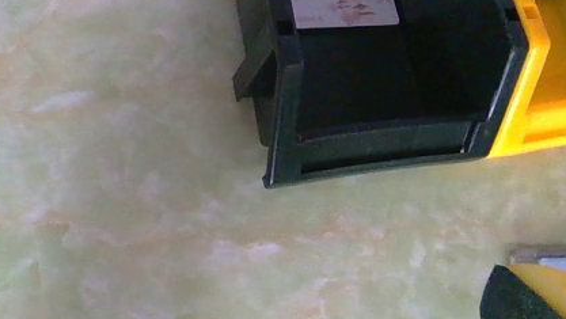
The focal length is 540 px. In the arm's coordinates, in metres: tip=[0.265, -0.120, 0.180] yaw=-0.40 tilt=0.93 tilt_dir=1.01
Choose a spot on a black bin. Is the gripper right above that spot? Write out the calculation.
Black bin: pixel (384, 78)
Where the gripper would land: (149, 292)
Error right in the image ~ 0.125 m
Error up in the image ~ 0.118 m
Image right, in the arm's axes = (cos(yaw), sin(yaw)) = (cos(-0.40), sin(-0.40)) = (0.921, -0.389)
Image up, in the arm's axes = (-sin(yaw), cos(yaw)) = (0.389, 0.921)
Move = error right * image right + error up * image up = 0.125 * (0.921, -0.389) + 0.118 * (0.389, 0.921) = (0.161, 0.060) m
New position = tip + move = (0.265, -0.120) + (0.161, 0.060) = (0.426, -0.060) m
Length of the move = sqrt(0.161**2 + 0.060**2) = 0.172 m
Lined up (within 0.02 m)? 0.172 >= 0.02, so no
